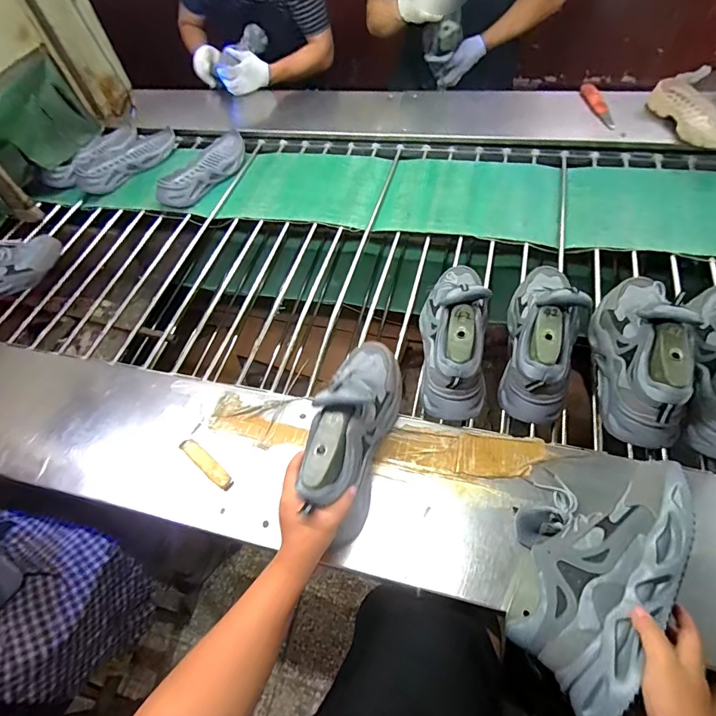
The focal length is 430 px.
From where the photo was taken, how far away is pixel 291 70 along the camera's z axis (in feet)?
5.03

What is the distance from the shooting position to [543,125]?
48.45 inches

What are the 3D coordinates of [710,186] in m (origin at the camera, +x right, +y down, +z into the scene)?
(0.840, -0.410, 1.019)

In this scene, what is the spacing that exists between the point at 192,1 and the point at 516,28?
1195 mm

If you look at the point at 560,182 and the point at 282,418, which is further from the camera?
the point at 560,182

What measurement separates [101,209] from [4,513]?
2.834ft

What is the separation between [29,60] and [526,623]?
1.87 m

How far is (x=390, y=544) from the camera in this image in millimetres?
605

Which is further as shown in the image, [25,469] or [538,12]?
[538,12]

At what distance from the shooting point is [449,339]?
2.151 ft

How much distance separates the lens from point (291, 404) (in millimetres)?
746

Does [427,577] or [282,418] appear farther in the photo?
[282,418]

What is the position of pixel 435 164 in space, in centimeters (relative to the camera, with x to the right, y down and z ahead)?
(21.7, -54.3, 119.7)

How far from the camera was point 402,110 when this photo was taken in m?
1.34

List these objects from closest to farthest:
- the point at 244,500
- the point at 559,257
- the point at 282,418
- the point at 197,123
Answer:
the point at 244,500, the point at 282,418, the point at 559,257, the point at 197,123

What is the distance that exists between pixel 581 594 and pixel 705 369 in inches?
16.86

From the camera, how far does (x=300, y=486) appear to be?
527mm

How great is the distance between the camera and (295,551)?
0.51 metres

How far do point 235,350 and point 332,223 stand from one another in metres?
0.54

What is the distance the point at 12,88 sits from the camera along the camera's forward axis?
4.127ft

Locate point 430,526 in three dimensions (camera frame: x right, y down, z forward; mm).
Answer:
(103, 240, 610)

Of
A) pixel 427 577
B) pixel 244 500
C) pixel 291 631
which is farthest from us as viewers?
pixel 291 631

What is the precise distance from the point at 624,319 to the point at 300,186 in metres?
0.89
